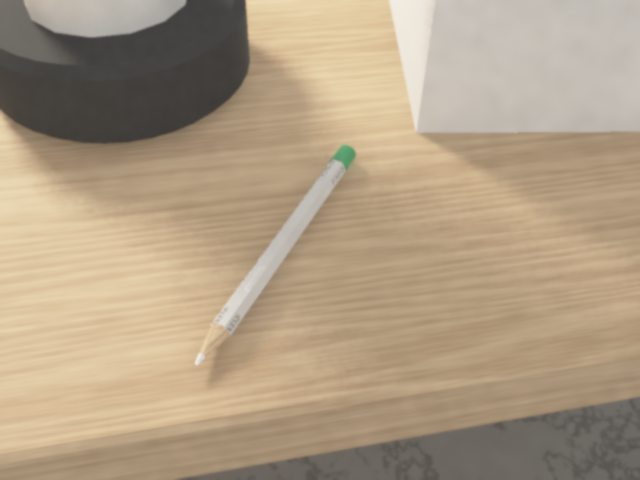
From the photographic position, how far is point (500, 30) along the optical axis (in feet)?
0.806

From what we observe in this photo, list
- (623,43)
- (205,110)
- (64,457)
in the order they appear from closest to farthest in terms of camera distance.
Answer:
(64,457), (623,43), (205,110)

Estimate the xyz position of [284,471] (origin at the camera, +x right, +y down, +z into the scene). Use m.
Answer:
(-0.051, 0.330, 0.993)

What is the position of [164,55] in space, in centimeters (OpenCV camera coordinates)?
(-5.6, -6.6, 25.0)

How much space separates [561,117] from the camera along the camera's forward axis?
274 millimetres

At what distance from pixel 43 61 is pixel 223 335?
122mm

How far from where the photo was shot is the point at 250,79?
0.301m

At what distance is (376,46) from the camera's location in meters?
0.321

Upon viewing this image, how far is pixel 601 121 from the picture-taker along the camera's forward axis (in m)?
0.276

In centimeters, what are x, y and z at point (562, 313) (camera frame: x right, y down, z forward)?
(7.5, 2.3, 21.7)

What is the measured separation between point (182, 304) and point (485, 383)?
0.094 metres

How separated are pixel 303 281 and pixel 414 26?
4.75 inches

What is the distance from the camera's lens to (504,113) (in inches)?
10.70

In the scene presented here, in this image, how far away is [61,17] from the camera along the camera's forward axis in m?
0.253

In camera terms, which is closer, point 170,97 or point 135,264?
point 135,264

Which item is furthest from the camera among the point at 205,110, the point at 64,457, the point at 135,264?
the point at 205,110

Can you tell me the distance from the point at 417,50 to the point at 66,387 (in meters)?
0.176

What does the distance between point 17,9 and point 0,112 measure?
0.136ft

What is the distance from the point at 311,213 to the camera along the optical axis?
0.781 feet

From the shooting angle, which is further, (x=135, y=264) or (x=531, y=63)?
(x=531, y=63)

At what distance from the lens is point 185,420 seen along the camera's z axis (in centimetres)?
18.9

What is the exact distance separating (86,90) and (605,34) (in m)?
0.185
